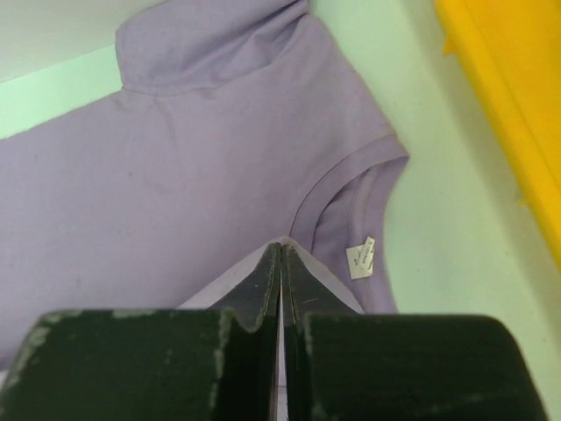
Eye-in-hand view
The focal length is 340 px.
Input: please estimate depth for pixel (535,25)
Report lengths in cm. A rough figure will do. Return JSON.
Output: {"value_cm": 23}
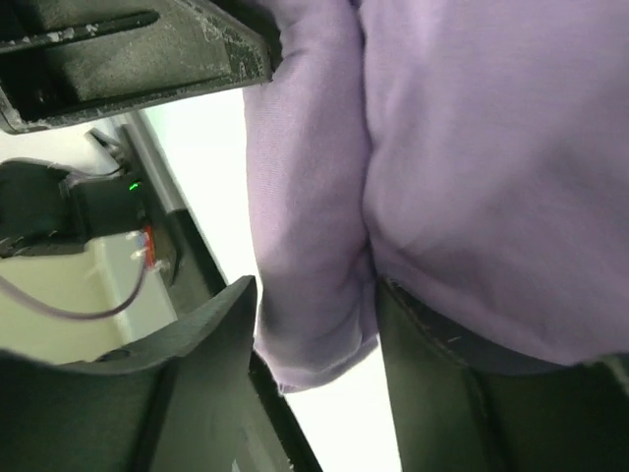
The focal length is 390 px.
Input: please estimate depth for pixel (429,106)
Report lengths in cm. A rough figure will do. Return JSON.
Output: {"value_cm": 12}
